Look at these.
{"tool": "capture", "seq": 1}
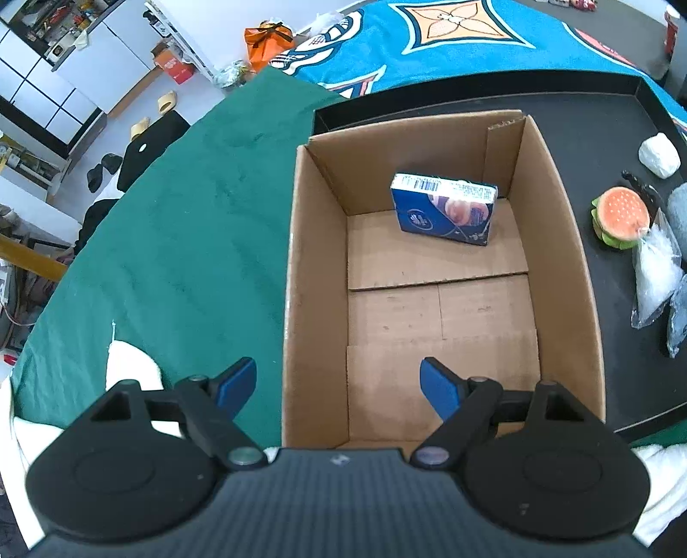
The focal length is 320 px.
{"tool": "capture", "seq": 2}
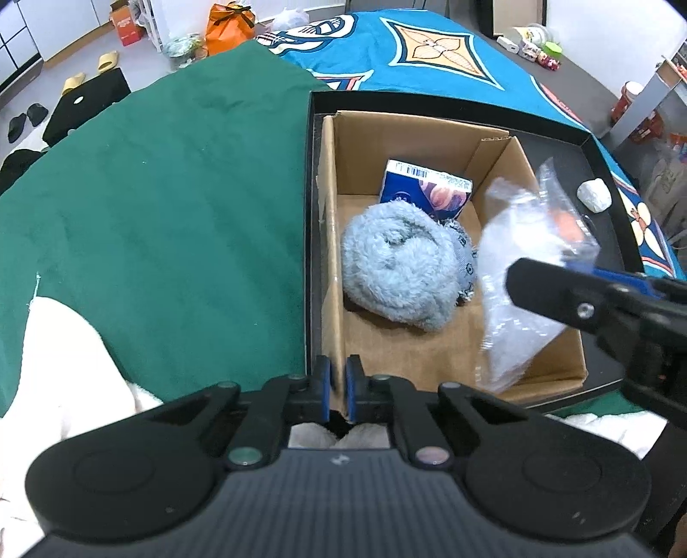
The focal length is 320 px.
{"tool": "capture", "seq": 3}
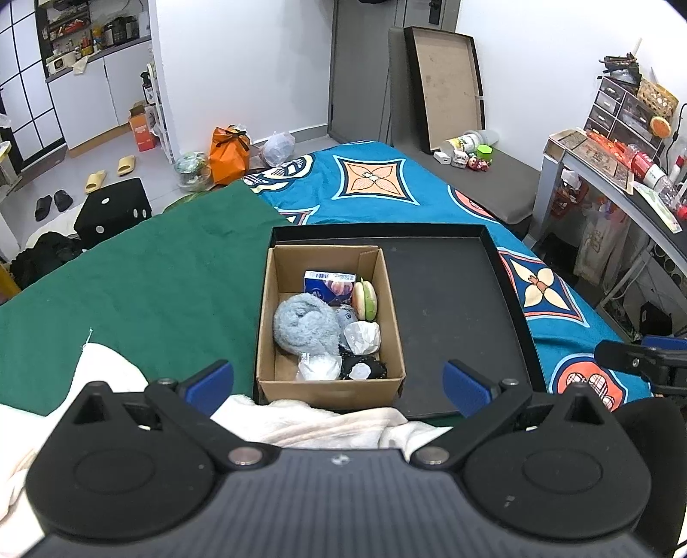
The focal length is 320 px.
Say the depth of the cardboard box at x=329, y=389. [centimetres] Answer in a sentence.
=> Relative to the camera, the cardboard box at x=329, y=389 sits at a depth of 32.1 cm.
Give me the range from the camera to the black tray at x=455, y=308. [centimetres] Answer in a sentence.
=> The camera depth at the black tray at x=455, y=308 is 49.7 cm.
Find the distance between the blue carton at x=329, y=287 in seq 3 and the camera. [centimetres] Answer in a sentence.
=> The blue carton at x=329, y=287 in seq 3 is at a depth of 45.4 cm.
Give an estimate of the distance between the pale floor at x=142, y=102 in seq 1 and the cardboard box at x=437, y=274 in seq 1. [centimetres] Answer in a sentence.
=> The pale floor at x=142, y=102 in seq 1 and the cardboard box at x=437, y=274 in seq 1 are 240.7 cm apart.
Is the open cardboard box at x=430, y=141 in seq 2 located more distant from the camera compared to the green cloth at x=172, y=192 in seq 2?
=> No.
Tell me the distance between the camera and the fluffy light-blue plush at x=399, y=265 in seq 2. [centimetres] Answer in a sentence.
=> Measured from the camera, the fluffy light-blue plush at x=399, y=265 in seq 2 is 19.7 cm away.
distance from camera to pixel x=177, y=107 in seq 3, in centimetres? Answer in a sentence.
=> The picture puts pixel x=177, y=107 in seq 3 at a depth of 123.7 cm.
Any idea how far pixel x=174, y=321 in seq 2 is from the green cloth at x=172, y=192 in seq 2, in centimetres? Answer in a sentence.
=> Going straight from pixel x=174, y=321 in seq 2 to the green cloth at x=172, y=192 in seq 2 covers 14.0 cm.
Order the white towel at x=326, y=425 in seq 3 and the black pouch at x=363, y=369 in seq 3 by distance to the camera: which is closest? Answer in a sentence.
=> Checking the white towel at x=326, y=425 in seq 3 against the black pouch at x=363, y=369 in seq 3, the one with less depth is the white towel.
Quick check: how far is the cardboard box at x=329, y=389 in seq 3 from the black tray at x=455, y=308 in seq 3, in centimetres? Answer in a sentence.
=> As the crow flies, the cardboard box at x=329, y=389 in seq 3 to the black tray at x=455, y=308 in seq 3 is 27.6 cm.
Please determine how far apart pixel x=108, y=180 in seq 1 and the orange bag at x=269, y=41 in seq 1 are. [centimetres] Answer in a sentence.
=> Going straight from pixel x=108, y=180 in seq 1 to the orange bag at x=269, y=41 in seq 1 covers 122.6 cm.
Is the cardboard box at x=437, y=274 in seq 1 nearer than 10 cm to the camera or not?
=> No.
